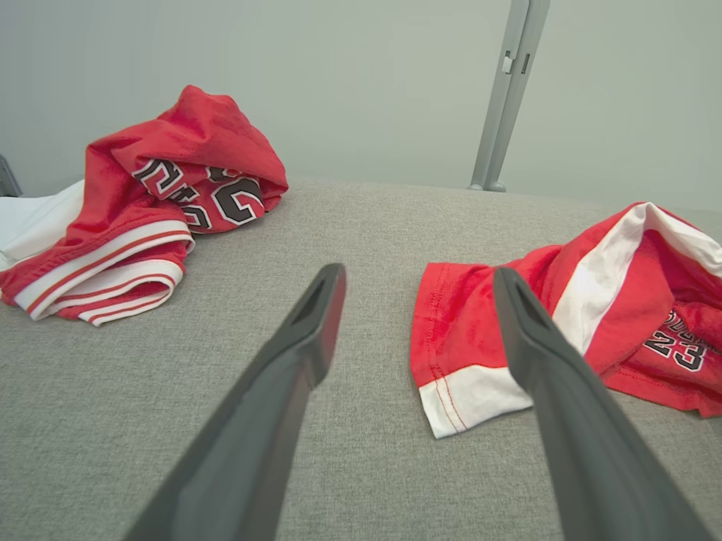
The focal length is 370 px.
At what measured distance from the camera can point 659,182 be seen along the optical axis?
28.79 inches

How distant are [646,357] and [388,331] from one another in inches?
6.60

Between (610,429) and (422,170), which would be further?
(422,170)

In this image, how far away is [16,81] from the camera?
0.644 metres

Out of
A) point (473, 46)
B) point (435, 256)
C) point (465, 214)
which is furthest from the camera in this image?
point (473, 46)

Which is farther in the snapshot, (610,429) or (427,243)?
(427,243)

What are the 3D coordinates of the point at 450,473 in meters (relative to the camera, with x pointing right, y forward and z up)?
(0.045, 0.183, -0.103)

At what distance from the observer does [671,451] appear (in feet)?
0.619

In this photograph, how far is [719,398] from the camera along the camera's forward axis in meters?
0.202

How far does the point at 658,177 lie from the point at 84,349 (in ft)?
3.247

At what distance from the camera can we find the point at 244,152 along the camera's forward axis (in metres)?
0.301

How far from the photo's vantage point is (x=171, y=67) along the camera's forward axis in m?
0.626

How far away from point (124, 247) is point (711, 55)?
3.096ft

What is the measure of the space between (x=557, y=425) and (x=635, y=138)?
86.1 centimetres

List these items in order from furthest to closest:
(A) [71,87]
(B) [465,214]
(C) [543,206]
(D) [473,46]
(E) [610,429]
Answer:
(A) [71,87], (D) [473,46], (C) [543,206], (B) [465,214], (E) [610,429]

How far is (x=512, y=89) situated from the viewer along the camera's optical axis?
63.4 centimetres

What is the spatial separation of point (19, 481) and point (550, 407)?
235 mm

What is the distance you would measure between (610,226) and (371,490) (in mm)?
220

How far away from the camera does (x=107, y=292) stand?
257mm

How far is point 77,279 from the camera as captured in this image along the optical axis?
0.246 meters

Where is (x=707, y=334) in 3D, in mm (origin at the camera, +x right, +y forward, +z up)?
(222, 208, -42)

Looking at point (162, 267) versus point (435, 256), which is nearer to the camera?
point (162, 267)

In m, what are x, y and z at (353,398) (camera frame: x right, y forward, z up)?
(-0.004, 0.211, -0.073)
